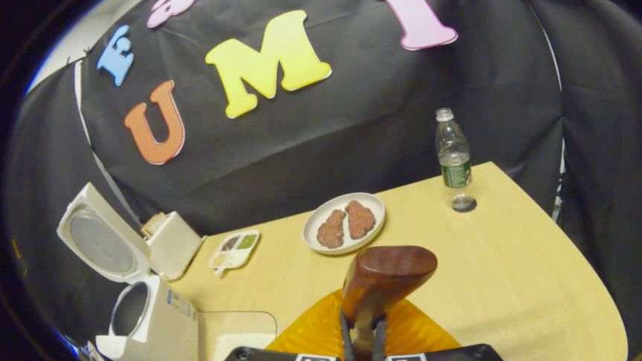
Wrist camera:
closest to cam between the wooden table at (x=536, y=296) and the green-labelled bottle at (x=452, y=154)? the wooden table
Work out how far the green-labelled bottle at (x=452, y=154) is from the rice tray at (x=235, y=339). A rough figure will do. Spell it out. fifty-seven centimetres
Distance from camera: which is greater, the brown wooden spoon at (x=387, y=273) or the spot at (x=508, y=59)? the spot at (x=508, y=59)
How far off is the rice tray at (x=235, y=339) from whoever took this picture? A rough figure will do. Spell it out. thirty-four centimetres
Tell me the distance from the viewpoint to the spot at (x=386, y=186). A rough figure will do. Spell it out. seventy-two centimetres
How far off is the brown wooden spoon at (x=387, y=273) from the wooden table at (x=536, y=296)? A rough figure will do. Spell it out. thirty-two centimetres
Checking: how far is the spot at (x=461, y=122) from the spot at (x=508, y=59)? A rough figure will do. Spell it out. thirty-one centimetres
